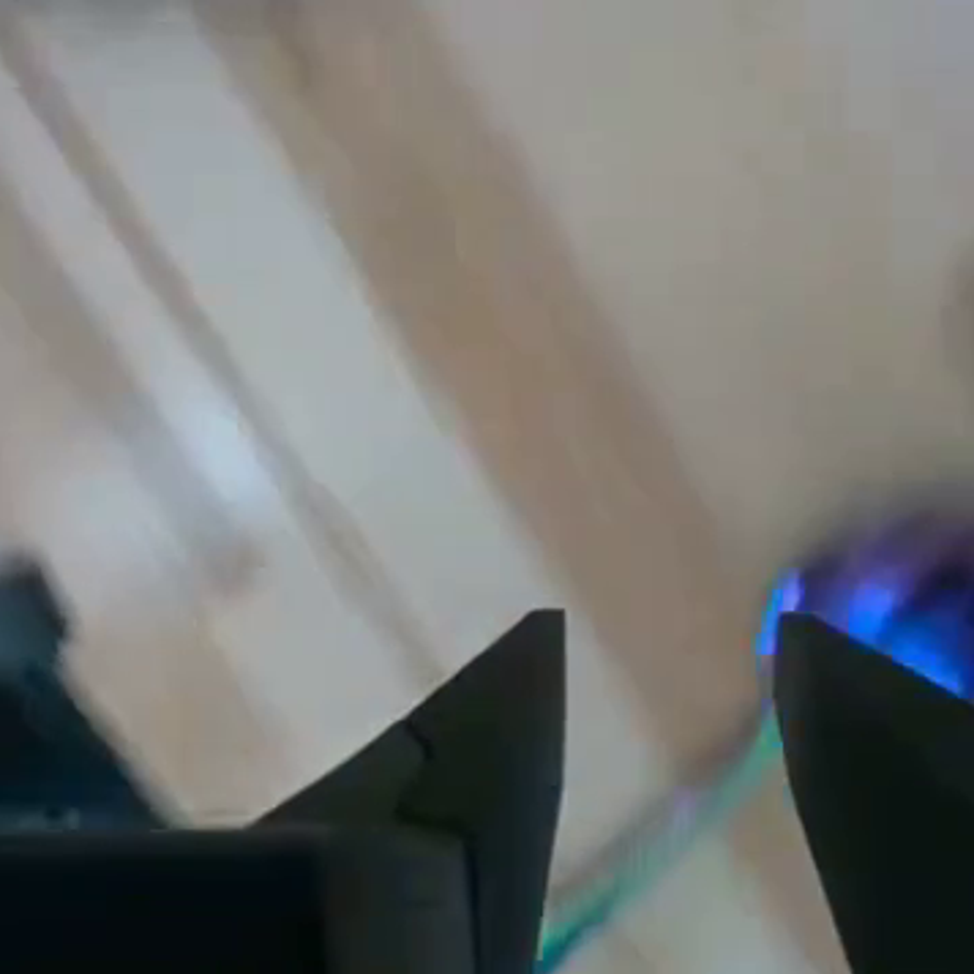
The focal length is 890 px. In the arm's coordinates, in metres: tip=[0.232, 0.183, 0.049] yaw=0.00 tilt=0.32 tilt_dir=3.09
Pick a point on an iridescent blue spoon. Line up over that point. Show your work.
Iridescent blue spoon: at (958, 585)
Going straight down, the gripper lands at: (711, 563)
Error right in the picture ≈ 0.034 m
Error up in the picture ≈ 0.001 m
Picture right, in the arm's axes = (cos(yaw), sin(yaw)) = (cos(0.00), sin(0.00)) = (1.000, 0.000)
Picture up, in the arm's axes = (-sin(yaw), cos(yaw)) = (0.000, 1.000)
Move = error right * picture right + error up * picture up = 0.034 * (1.000, 0.000) + 0.001 * (0.000, 1.000) = (0.034, 0.001) m
New position = tip + move = (0.232, 0.183) + (0.034, 0.001) = (0.266, 0.184) m
Length of the move = sqrt(0.034^2 + 0.001^2) = 0.034 m
Lined up before the move (within 0.02 m)? 0.034 >= 0.02, so no
